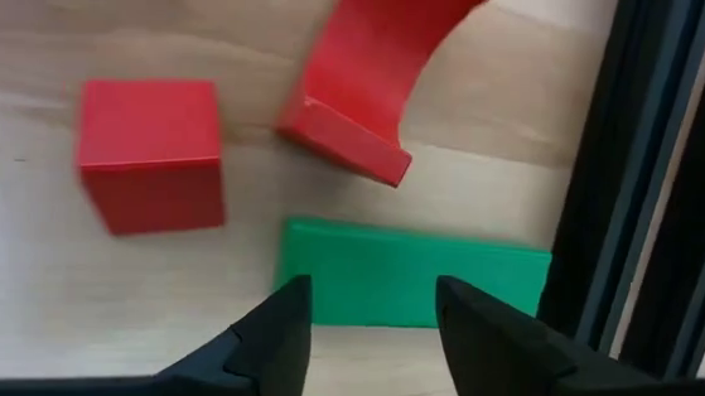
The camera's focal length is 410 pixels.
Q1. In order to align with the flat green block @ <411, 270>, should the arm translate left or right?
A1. right

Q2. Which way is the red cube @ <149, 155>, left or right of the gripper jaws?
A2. left

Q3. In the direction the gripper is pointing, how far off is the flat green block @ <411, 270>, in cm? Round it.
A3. 3 centimeters

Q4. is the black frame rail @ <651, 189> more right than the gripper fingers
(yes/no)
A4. yes

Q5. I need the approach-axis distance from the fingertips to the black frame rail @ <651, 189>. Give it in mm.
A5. 58 millimeters

